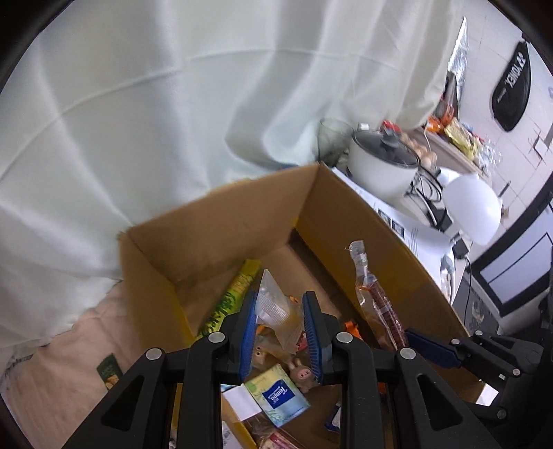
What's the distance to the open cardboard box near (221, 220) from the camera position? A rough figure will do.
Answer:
24 cm.
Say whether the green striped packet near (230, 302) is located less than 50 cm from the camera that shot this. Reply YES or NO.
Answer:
YES.
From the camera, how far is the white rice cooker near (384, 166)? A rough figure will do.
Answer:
39 cm.
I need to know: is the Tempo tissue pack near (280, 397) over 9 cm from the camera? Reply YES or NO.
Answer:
YES.
